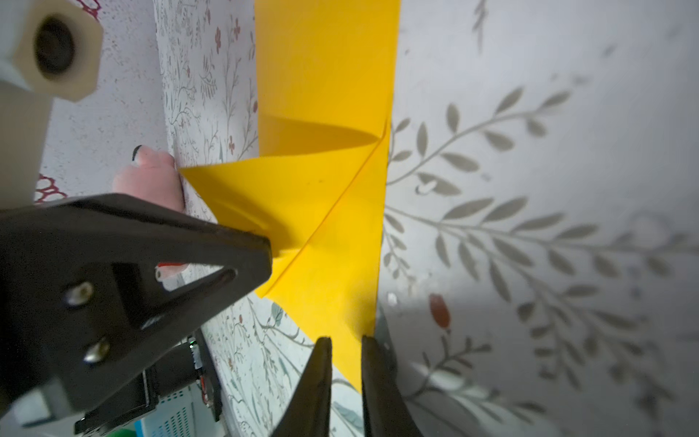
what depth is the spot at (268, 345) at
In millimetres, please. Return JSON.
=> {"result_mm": 184}
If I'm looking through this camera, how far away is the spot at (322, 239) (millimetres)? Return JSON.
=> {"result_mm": 113}
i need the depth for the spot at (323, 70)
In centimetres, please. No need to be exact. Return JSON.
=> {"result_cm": 10}
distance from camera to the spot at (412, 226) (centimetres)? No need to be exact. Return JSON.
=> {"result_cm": 8}
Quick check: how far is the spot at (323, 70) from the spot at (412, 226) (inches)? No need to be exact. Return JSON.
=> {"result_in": 3}
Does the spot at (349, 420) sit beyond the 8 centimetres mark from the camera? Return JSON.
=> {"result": true}
